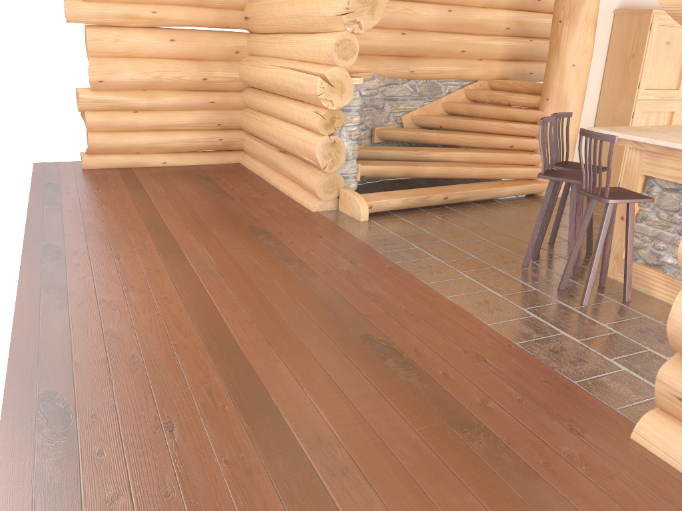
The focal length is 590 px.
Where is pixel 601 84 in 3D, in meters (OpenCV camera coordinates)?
(3.56, -2.34, 8.08)

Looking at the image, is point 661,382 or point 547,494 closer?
point 547,494

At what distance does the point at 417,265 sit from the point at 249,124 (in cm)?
459

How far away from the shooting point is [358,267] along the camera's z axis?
521cm

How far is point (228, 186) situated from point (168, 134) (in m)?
1.73

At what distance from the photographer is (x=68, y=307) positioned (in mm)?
4224

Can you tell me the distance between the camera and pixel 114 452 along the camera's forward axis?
9.12 feet

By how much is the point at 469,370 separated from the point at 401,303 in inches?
40.2

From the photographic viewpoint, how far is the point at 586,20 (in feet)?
24.1

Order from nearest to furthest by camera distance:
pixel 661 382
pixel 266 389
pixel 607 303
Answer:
pixel 661 382
pixel 266 389
pixel 607 303

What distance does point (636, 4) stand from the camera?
310 inches

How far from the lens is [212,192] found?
7.56 m

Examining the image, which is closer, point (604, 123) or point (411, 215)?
point (411, 215)

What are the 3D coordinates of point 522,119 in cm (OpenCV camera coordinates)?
(249, -187, 809)

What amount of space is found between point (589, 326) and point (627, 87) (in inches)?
189

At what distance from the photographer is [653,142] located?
179 inches

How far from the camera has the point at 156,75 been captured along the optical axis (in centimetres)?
846

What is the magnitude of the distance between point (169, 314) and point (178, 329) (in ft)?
0.83

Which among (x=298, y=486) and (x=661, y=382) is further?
(x=661, y=382)

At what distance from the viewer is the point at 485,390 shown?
11.2 feet

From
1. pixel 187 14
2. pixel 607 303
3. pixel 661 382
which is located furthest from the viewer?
pixel 187 14

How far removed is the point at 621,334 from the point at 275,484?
278 centimetres

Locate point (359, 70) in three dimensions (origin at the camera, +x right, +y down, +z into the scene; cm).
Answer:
(25, -247, 785)
